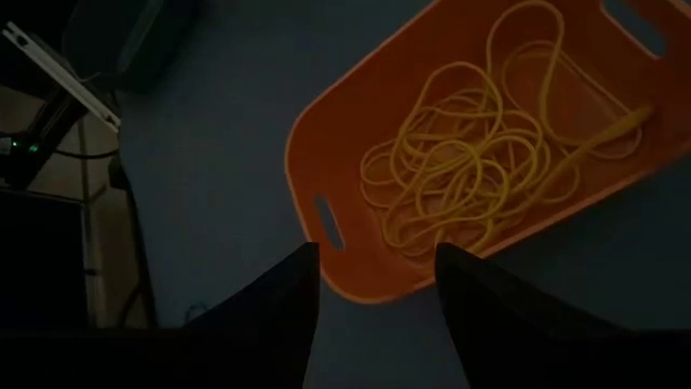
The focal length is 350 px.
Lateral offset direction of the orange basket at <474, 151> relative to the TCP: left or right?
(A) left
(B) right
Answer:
B
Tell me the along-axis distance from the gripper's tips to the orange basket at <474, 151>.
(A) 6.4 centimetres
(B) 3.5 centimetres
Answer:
A
